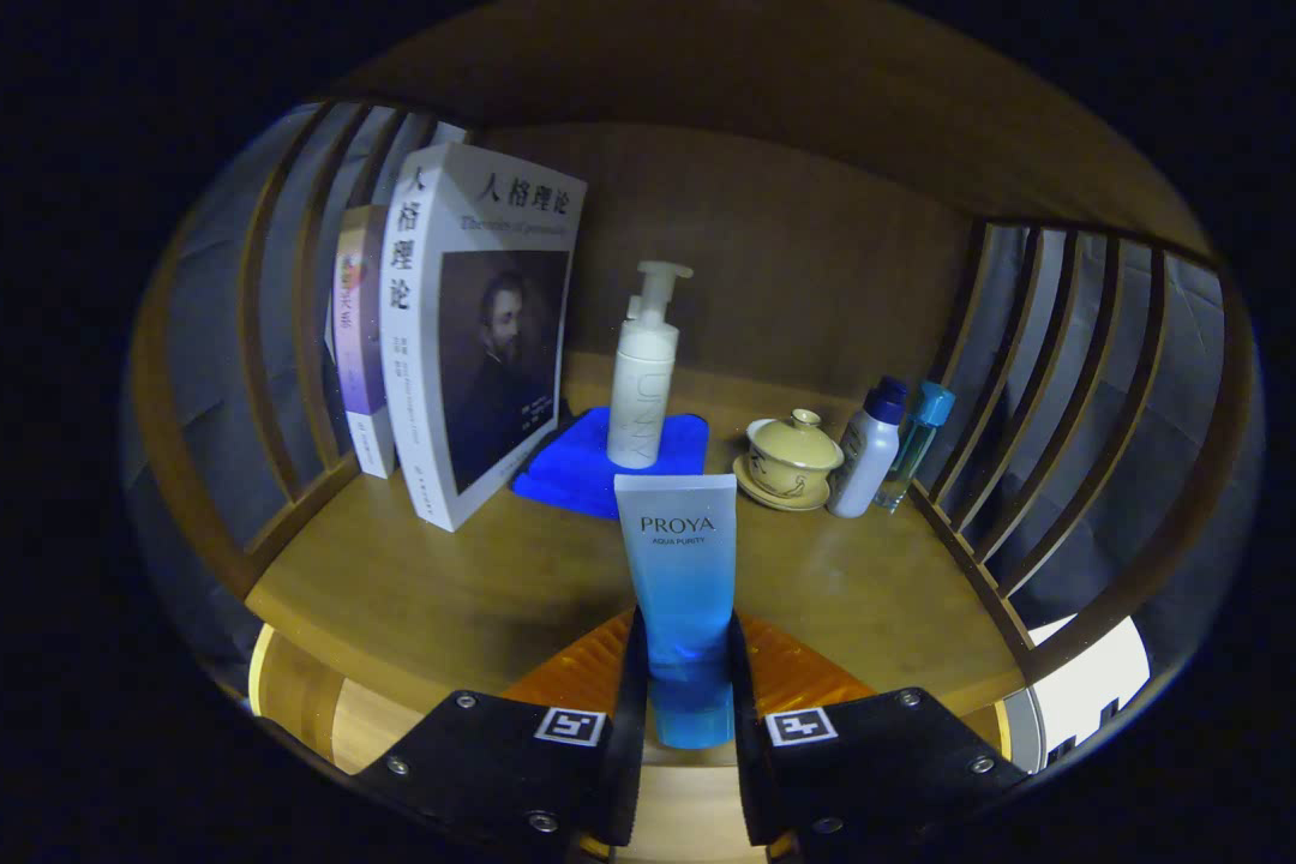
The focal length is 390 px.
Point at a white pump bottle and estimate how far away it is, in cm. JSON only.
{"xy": [643, 385], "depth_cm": 26.6}
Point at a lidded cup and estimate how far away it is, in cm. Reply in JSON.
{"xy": [792, 459], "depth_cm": 27.5}
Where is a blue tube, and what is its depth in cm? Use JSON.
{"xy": [678, 588], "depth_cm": 11.3}
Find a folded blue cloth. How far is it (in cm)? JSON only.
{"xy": [580, 474], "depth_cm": 27.0}
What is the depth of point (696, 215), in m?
0.288
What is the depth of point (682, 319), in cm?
34.3
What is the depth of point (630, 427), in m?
0.284
